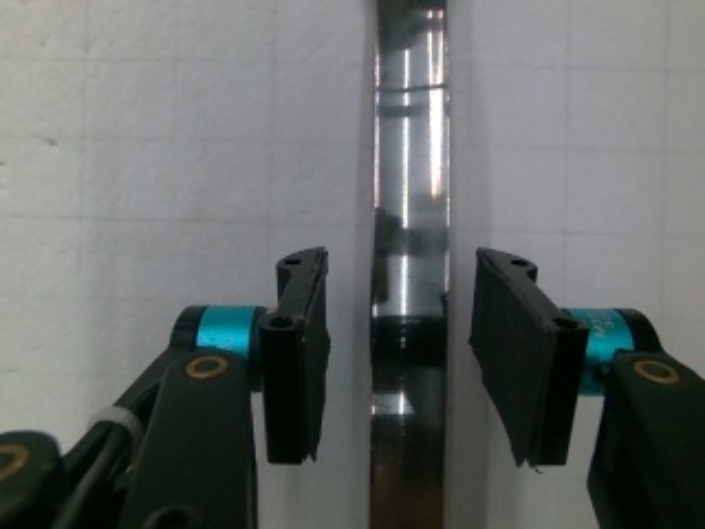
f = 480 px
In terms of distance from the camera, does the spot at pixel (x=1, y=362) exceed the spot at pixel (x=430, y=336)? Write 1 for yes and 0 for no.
1

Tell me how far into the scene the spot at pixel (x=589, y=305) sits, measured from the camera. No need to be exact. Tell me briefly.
Looks like 11 centimetres.

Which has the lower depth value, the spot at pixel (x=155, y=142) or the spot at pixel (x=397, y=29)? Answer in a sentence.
I'd say the spot at pixel (x=397, y=29).

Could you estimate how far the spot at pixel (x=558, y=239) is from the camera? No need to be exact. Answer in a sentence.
I'd estimate 12 centimetres.

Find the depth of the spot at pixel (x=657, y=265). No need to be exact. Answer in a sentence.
It's roughly 11 centimetres from the lens.

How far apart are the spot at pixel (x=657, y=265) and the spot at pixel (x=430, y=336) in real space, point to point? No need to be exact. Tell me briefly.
Somewhere around 7 centimetres.

